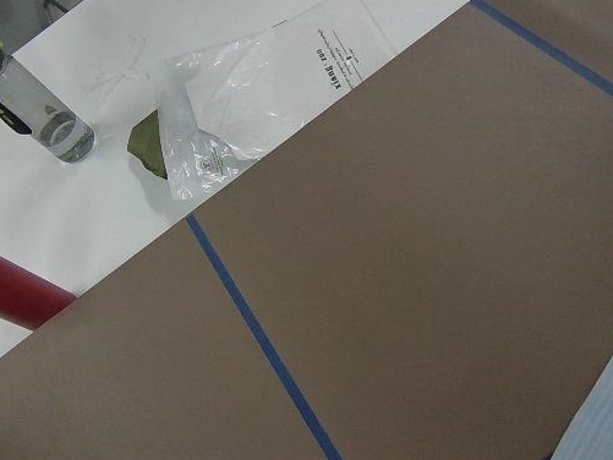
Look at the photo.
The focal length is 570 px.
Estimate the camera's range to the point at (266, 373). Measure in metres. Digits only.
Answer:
0.523
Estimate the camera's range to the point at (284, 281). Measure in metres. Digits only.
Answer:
0.558
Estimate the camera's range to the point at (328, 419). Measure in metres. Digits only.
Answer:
0.486
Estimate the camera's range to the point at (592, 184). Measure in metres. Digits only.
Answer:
0.501
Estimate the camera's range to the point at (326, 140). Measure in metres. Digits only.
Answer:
0.617
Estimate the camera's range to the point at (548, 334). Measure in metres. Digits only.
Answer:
0.459
